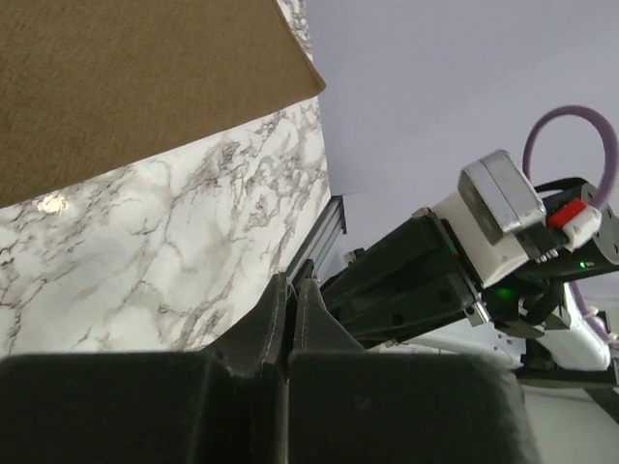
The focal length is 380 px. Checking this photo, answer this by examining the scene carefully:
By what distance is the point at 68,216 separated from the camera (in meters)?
0.24

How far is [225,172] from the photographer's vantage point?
40.5 cm

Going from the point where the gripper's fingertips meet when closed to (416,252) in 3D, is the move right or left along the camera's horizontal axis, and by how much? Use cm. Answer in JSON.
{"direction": "right", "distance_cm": 6.6}

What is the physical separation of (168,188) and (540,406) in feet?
9.98

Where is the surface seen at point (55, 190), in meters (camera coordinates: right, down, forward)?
(-0.154, -0.027, 0.225)

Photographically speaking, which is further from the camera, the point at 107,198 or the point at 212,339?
the point at 212,339

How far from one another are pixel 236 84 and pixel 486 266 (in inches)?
12.77

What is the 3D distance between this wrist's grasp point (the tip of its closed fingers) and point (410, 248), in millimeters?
97

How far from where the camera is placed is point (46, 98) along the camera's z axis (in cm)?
21.9

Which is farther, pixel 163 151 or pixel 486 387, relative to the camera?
pixel 163 151

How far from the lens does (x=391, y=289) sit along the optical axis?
23.0cm

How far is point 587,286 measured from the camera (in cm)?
65.4

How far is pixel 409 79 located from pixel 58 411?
69.1cm

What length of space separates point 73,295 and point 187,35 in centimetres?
23.8

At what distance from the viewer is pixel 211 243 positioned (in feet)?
1.26

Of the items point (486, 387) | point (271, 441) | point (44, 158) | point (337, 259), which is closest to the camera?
point (486, 387)

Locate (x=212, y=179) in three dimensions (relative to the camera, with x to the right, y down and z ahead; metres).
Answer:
(-0.101, -0.058, 0.383)

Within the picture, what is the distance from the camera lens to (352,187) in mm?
767

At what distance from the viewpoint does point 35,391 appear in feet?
0.10

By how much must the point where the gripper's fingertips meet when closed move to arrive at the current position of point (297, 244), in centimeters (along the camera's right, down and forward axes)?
(-1.7, -0.7, 45.5)

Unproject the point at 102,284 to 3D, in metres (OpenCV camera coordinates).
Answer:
(-0.147, 0.034, 0.263)

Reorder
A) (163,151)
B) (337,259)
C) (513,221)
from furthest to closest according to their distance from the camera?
(337,259) → (163,151) → (513,221)

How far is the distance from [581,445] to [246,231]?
2857 mm

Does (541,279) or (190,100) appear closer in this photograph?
(541,279)

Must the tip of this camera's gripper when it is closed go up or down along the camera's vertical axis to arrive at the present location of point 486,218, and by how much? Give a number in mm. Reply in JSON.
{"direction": "up", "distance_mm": 28}

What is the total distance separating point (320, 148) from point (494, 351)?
0.43 m

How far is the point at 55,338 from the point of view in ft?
0.76
